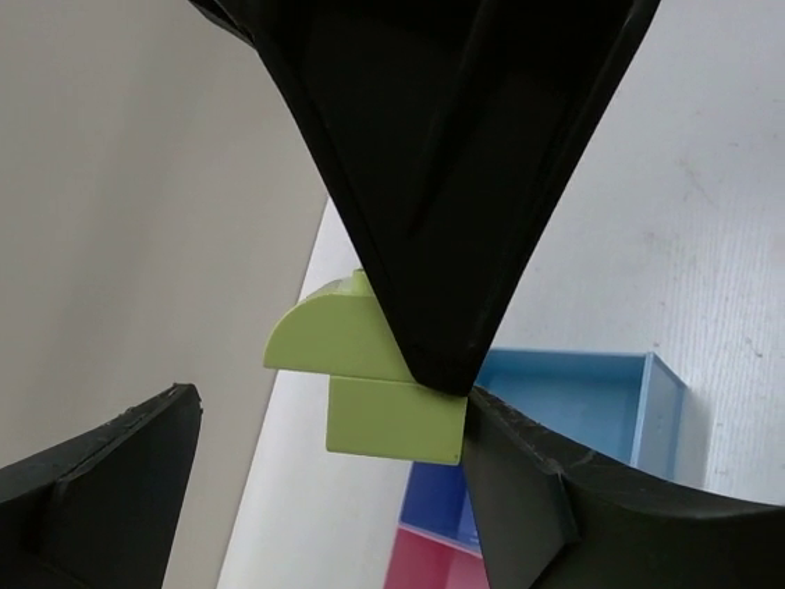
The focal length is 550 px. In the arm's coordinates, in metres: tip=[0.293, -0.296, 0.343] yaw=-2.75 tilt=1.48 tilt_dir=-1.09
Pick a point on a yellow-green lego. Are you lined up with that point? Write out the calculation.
Yellow-green lego: at (334, 333)
Going straight down, the gripper lands at: (691, 549)
Error right in the picture ≈ 0.025 m (measured in the arm's xy plane; from this camera angle, the point appears left of the landing spot)
Error up in the picture ≈ 0.001 m
Picture right, in the arm's axes = (cos(yaw), sin(yaw)) = (cos(-2.75), sin(-2.75)) = (-0.924, -0.382)
Picture up, in the arm's axes = (-sin(yaw), cos(yaw)) = (0.382, -0.924)
Move = error right × picture right + error up × picture up = 0.025 × (-0.924, -0.382) + 0.001 × (0.382, -0.924) = (-0.023, -0.010) m
Goal = tip + move = (0.293, -0.296) + (-0.023, -0.010) = (0.270, -0.306) m
Distance to move = √((-0.023)² + (-0.010)²) = 0.025 m
Lined up (within 0.02 m)? 0.025 ≥ 0.02, so no
